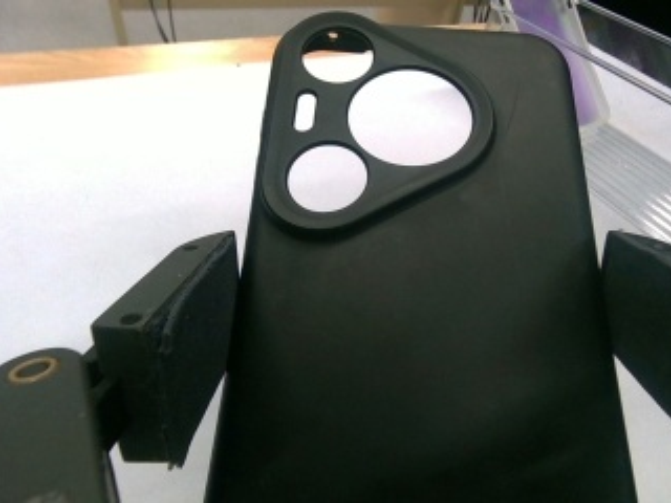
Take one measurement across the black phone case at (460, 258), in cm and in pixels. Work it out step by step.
True size ≈ 6.6 cm
Endpoints: (245, 257), (595, 259)
Size in the image = √((595 − 245)² + (259 − 257)²) = 350 px
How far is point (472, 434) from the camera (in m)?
0.073
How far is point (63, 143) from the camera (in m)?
0.267
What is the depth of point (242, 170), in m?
0.271
